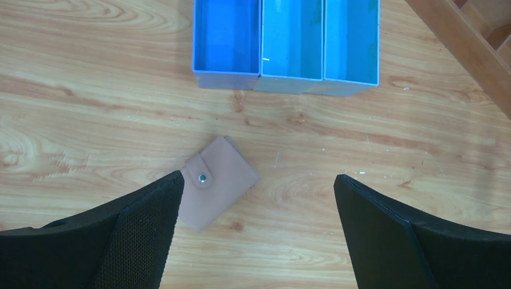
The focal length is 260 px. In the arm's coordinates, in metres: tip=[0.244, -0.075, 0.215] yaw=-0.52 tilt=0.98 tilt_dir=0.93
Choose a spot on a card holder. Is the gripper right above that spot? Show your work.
Card holder: pixel (220, 177)
Where the gripper would land: (233, 175)
Error right in the image ≈ -0.016 m
Error up in the image ≈ -0.003 m
Image right, in the arm's axes = (cos(yaw), sin(yaw)) = (cos(-0.52), sin(-0.52)) = (0.868, -0.497)
Image up, in the arm's axes = (-sin(yaw), cos(yaw)) = (0.497, 0.868)
Move = error right * image right + error up * image up = -0.016 * (0.868, -0.497) + (-0.003) * (0.497, 0.868) = (-0.015, 0.005) m
Goal = tip + move = (0.244, -0.075) + (-0.015, 0.005) = (0.229, -0.070) m
Distance to move = sqrt((-0.015)^2 + 0.005^2) = 0.016 m
Lined up (within 0.02 m)? 0.016 < 0.02, so yes
